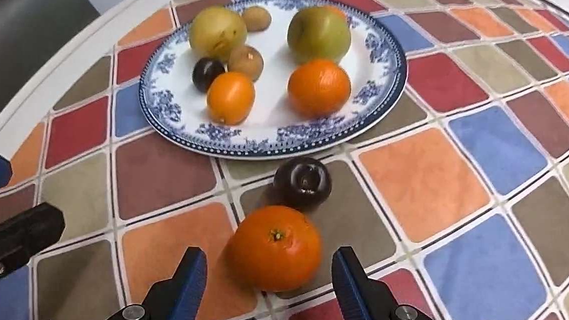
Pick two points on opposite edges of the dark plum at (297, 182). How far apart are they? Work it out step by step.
Actual size: about 3.0 cm
Edge pixels: (274, 177), (331, 190)
Size in pixels = sqrt((331 - 274)^2 + (190 - 177)^2) = 58 px
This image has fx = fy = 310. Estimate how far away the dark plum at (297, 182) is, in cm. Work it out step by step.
Depth = focal length * actual size / size in pixels = 310 * 3.0 / 58 = 16.0 cm
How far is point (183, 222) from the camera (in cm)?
17.2
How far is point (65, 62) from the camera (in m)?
0.316
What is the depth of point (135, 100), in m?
0.242
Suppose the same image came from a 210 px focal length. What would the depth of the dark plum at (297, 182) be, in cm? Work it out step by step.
Depth = focal length * actual size / size in pixels = 210 * 3.0 / 58 = 10.9 cm
